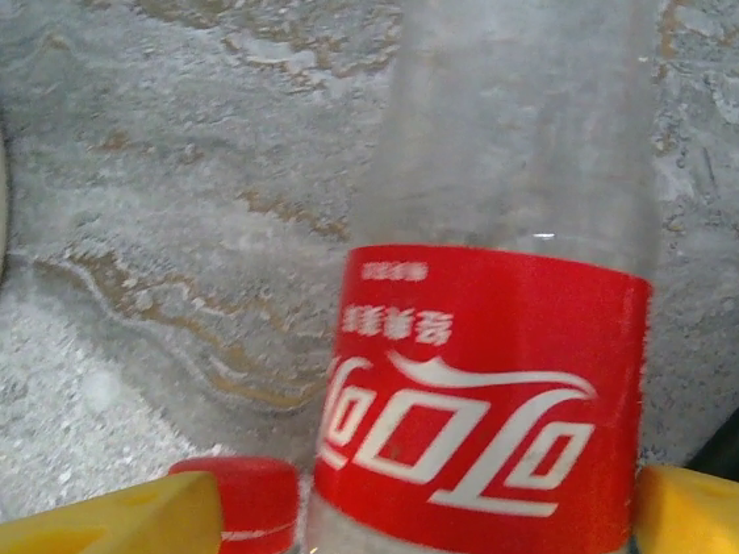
1. From which side of the photo should a sideways-moving cover start so that the red-labelled bottle seen at [487, 379] stays visible longer than the red cap seen at [243, 504], left or right?
left
2. Which would survive longer if the image were gradually cropped from the right: the red-labelled bottle seen at [487, 379] or the red cap seen at [243, 504]?
the red cap
